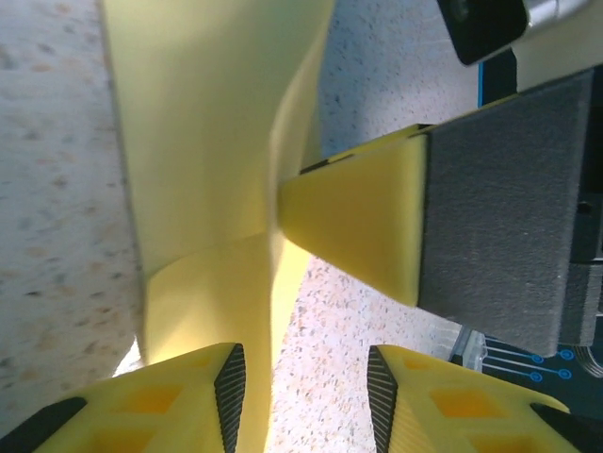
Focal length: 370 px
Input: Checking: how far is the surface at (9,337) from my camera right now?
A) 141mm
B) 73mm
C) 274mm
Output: B
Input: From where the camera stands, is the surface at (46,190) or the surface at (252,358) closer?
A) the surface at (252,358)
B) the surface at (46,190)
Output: B
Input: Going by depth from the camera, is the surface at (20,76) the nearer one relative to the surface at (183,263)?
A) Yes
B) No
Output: A
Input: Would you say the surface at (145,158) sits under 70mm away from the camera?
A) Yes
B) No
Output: B
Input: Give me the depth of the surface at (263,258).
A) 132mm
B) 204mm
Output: A
